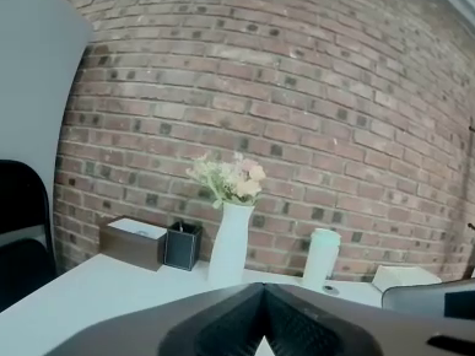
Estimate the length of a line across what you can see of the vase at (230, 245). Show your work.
Real span ≈ 8.4 cm
Edges: (213, 242), (246, 248)
Span in the image = √((246 − 213)² + (248 − 242)²) = 34 px
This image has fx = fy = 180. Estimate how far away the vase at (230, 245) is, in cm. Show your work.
Depth = focal length × real span / span in the image = 180 × 8.4 / 34 = 44.5 cm
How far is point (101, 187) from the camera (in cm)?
53.8
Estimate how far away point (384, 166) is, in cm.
59.8
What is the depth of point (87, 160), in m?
0.522
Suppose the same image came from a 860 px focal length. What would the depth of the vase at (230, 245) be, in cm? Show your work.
Depth = focal length × real span / span in the image = 860 × 8.4 / 34 = 212.5 cm
